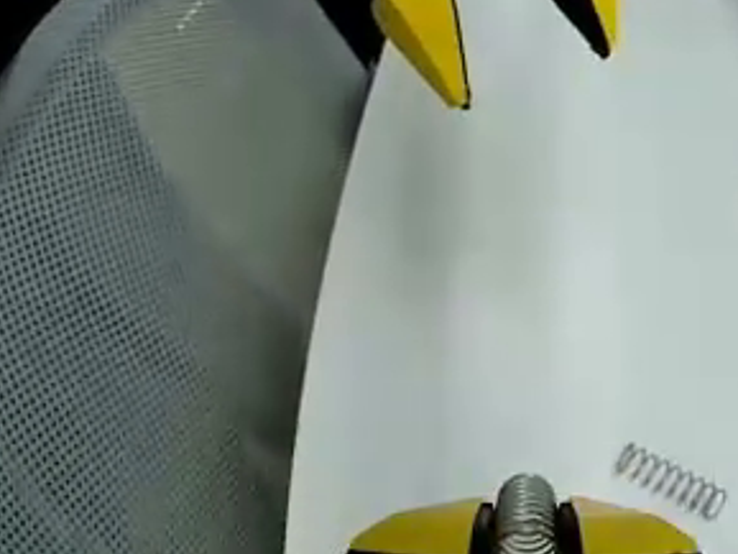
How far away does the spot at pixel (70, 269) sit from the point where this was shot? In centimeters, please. 23.2 centimeters.
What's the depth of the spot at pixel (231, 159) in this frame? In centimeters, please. 29.6 centimeters.
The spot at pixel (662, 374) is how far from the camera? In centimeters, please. 22.3 centimeters.
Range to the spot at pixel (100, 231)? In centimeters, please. 24.5 centimeters.
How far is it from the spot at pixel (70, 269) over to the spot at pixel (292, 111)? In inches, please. 6.4 inches.
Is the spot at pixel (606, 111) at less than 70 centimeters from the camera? Yes.
